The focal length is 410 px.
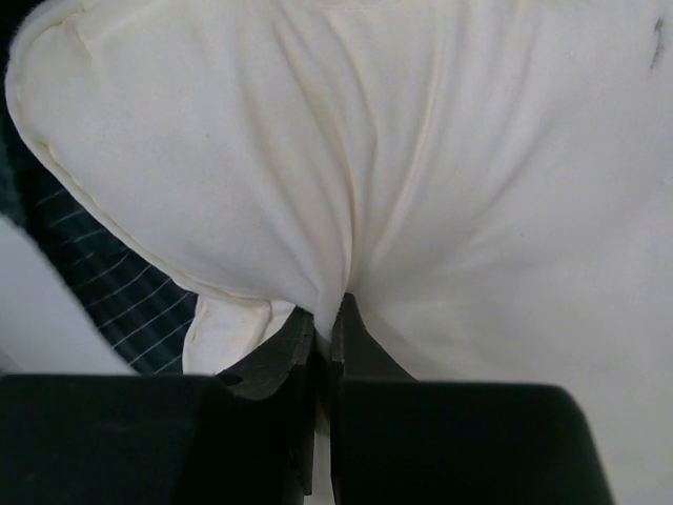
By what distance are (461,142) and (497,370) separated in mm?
110

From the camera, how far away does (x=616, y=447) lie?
0.211 metres

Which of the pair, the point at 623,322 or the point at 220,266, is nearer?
the point at 220,266

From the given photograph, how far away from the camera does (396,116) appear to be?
16.6 cm

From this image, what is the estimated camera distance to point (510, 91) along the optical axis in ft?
0.573

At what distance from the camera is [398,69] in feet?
0.544

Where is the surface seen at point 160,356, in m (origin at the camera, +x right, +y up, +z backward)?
(-0.129, -0.074, -0.285)

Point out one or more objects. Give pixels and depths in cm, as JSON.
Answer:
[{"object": "pillow", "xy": [442, 168], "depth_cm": 17.2}]

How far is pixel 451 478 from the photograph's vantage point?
29 mm

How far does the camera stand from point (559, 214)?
189mm

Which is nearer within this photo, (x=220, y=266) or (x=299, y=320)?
(x=299, y=320)

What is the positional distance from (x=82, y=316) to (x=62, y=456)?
329mm

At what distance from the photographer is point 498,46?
0.174 m

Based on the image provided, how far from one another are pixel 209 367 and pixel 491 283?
0.130 meters

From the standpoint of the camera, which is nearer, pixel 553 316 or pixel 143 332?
pixel 553 316

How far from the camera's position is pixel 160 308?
28.1 centimetres

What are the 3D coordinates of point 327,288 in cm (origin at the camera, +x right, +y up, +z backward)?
(-0.6, -1.4, -14.2)

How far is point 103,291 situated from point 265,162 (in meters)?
0.209
